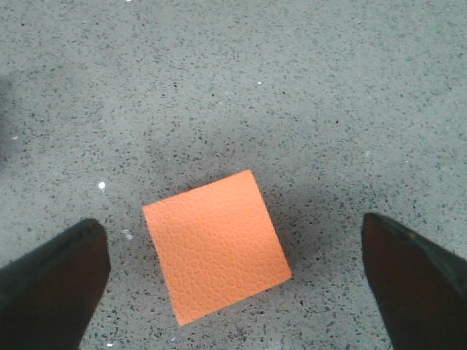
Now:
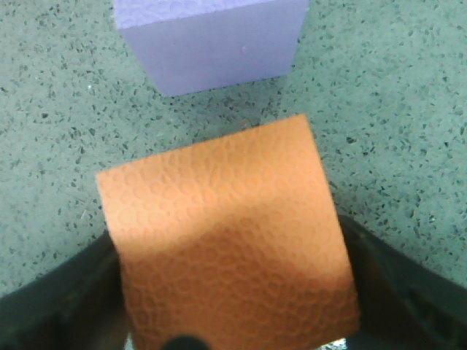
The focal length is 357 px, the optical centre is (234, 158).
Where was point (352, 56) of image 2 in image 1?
[40, 170]
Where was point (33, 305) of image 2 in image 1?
on the gripper
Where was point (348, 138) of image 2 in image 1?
[27, 229]
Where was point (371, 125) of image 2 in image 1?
[45, 218]
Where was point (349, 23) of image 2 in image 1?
[42, 147]
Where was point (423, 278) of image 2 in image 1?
on the gripper
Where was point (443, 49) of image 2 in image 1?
[103, 165]
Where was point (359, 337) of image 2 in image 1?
on the gripper
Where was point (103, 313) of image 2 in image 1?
on the gripper
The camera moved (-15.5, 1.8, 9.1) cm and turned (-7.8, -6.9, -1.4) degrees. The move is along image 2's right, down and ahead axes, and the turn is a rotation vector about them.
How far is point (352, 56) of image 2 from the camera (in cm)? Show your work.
Match in image 1: (40, 170)
Lens distortion: small
With the camera's turn undone = (40, 170) rotated by (7.8, 6.9, 1.4) degrees = (92, 118)
Shift in x = 92 - 352 = -260 px
Pixels from centre = 92 - 234 = -142 px
Depth = (focal length * move right - pixels from centre * move ahead) / shift = (357 * (-15.5) - (-142) * 9.1) / (-260) = (-5533.5 - (-1292.2)) / (-260) = -4241.3 / (-260) = 16.3 cm
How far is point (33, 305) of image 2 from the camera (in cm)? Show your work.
Match in image 1: it moves with the camera, so can't triangulate
Estimated depth: about 6.8 cm
